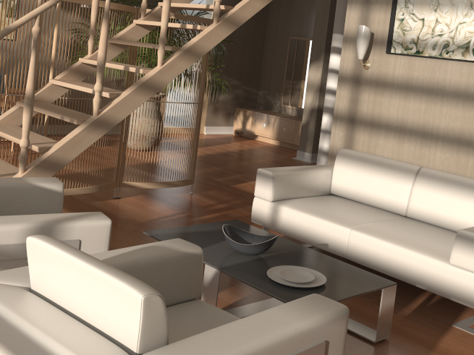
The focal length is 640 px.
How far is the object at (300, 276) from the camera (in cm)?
314.2
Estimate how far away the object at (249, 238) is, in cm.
347.0
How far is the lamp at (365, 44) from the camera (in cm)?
524.3
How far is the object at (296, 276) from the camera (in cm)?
314.2
